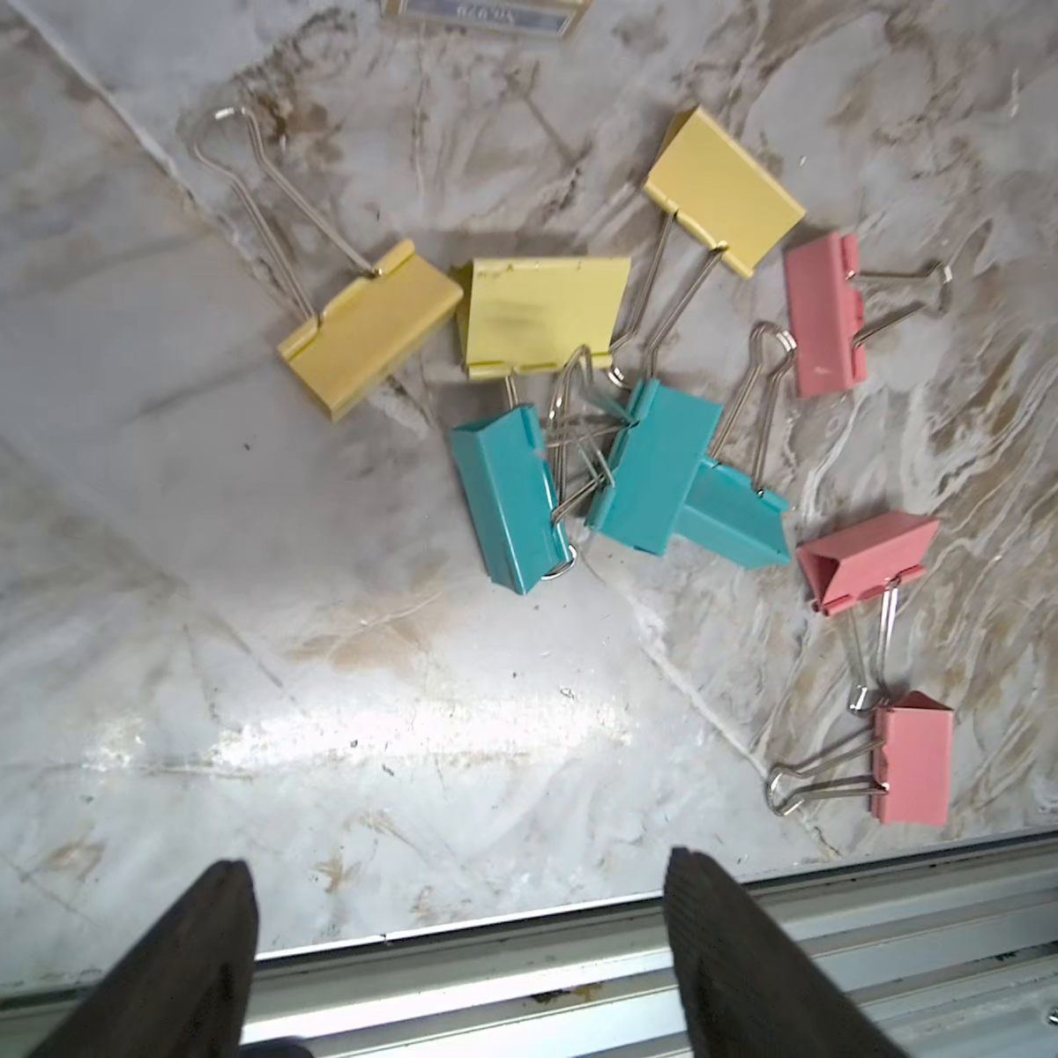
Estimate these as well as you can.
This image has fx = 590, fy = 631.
To place the pink clip near (856, 560) at the pale yellow binder clip near (345, 350), the robot would have to move it horizontally to the left in the image.
In image terms, the vertical direction the pale yellow binder clip near (345, 350) must move to reach the pink clip near (856, 560) is down.
